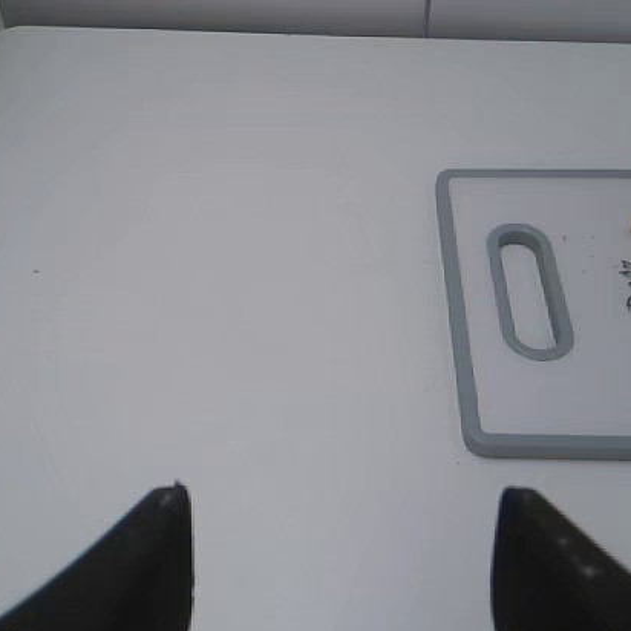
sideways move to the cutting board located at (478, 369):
78 millimeters to the right
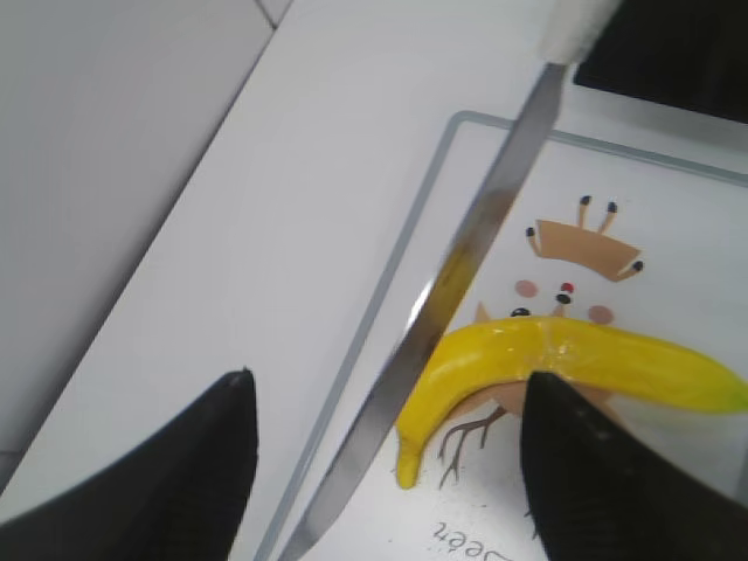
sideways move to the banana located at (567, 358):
94 millimeters to the right
